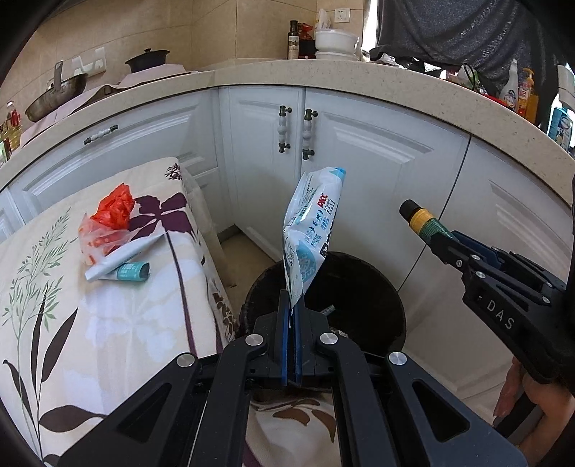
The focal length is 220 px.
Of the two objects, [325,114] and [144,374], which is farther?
[325,114]

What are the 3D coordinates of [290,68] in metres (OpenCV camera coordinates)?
(0.001, -0.360, 0.355)

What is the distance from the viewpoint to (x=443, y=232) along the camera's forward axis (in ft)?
0.493

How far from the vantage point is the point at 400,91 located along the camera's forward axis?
0.242 meters

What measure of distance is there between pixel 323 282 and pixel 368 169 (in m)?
0.253

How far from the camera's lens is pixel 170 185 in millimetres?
284

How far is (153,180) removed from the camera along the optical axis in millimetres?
301

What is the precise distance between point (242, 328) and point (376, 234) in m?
0.330

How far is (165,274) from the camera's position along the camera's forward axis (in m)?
0.167

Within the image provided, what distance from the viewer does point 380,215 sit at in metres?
0.424

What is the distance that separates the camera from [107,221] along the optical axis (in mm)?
169

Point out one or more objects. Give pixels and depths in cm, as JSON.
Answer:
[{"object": "white bag", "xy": [312, 230], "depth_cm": 13.8}]

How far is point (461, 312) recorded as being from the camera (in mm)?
348

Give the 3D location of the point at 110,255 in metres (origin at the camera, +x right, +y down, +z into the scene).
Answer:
(-0.159, 0.013, 0.147)

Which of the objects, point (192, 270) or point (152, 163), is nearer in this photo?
point (192, 270)

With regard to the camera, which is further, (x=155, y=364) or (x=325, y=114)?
(x=325, y=114)

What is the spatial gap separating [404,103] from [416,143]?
72mm

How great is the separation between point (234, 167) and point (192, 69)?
29.95 inches
